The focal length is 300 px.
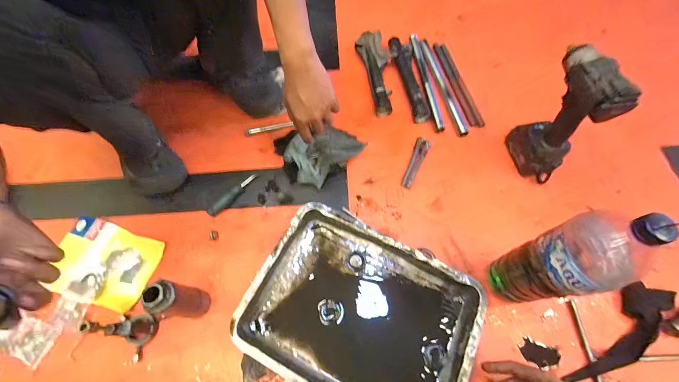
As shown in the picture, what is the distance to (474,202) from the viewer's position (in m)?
0.660

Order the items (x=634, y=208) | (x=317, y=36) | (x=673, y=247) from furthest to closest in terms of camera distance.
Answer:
1. (x=317, y=36)
2. (x=634, y=208)
3. (x=673, y=247)

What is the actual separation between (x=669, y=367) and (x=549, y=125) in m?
0.473

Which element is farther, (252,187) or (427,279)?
(252,187)

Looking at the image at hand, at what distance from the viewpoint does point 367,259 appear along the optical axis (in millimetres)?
602

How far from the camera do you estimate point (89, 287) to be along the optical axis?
23.46 inches

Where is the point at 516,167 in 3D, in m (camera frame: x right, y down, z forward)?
(0.414, -0.054, 0.695)

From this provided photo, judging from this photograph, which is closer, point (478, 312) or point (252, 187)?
point (478, 312)

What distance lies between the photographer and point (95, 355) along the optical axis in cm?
55.0

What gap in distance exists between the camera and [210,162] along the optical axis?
0.736 meters

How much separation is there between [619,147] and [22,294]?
1.156m

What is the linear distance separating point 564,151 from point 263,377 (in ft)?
2.446

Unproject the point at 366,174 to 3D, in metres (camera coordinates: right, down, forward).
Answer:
(0.063, -0.040, 0.695)

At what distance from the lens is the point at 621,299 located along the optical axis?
1.831 feet

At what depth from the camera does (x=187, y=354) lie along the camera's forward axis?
54.6cm

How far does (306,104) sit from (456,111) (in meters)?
0.462

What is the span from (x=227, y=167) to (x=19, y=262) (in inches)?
17.45

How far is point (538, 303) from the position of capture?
56.1cm

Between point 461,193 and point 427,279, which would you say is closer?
point 427,279

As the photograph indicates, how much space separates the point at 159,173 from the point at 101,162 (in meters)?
0.208

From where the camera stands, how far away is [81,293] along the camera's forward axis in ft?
1.954

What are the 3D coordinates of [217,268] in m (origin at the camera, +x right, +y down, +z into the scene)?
(-0.253, 0.159, 0.613)

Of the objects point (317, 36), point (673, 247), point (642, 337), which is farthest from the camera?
point (317, 36)
